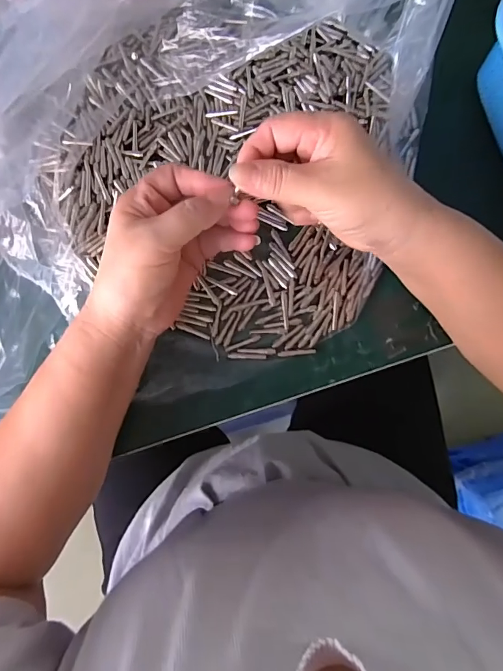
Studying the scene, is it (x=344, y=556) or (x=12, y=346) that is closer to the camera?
(x=344, y=556)

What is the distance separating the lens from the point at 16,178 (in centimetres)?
31.2

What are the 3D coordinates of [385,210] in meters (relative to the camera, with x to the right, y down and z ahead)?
(0.076, -0.075, 0.249)

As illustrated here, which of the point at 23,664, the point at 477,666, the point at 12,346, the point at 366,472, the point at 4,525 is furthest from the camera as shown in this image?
the point at 366,472

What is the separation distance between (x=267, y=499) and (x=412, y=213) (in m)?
0.229

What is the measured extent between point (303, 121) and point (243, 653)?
0.274 meters

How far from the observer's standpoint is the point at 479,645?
211 millimetres

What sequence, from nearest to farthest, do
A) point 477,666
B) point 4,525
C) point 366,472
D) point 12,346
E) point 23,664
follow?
point 477,666, point 23,664, point 4,525, point 12,346, point 366,472

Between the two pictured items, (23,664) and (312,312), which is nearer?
(23,664)

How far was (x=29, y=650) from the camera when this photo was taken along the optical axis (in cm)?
24.5

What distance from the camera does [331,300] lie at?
1.107 ft

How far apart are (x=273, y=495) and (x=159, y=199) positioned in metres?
0.239

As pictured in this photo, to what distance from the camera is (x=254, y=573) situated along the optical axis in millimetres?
247

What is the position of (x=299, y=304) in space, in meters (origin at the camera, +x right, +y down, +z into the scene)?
(0.036, -0.028, 0.337)

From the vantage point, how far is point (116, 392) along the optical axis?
0.932ft

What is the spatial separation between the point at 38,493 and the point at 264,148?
260 millimetres

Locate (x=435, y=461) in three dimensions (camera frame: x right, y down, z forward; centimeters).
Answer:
(22.5, 14.6, 59.1)

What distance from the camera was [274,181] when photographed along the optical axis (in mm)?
254

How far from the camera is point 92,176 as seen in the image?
0.325 m

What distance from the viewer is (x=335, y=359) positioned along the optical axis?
13.53 inches

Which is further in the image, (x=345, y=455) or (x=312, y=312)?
(x=345, y=455)

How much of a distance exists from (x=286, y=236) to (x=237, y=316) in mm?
77

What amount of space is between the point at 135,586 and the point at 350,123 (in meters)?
0.295
